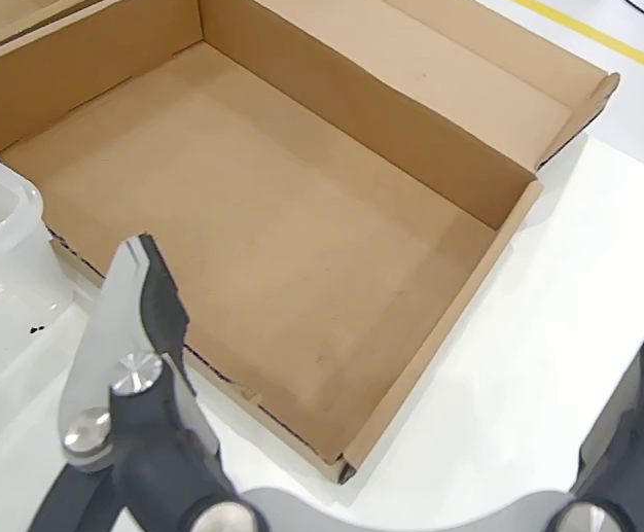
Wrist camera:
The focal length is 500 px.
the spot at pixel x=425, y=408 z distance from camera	30 cm.
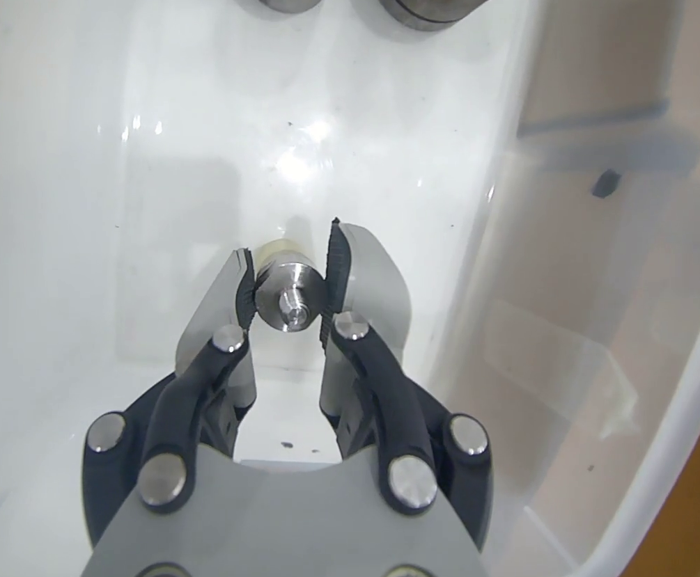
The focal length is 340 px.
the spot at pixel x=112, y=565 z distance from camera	5 cm.
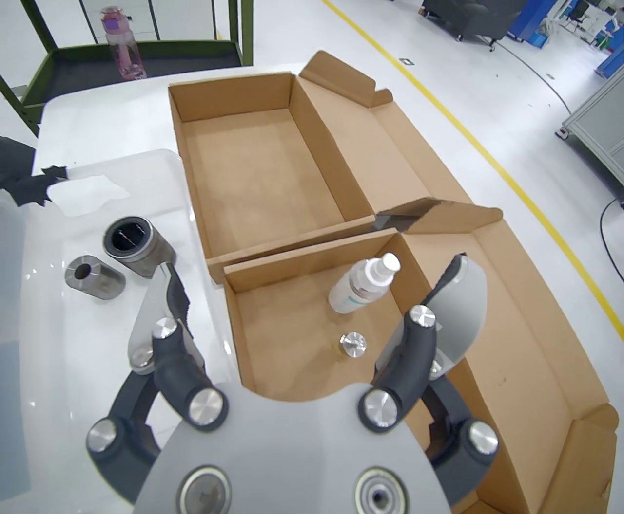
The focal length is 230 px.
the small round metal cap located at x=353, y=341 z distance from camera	25 cm.
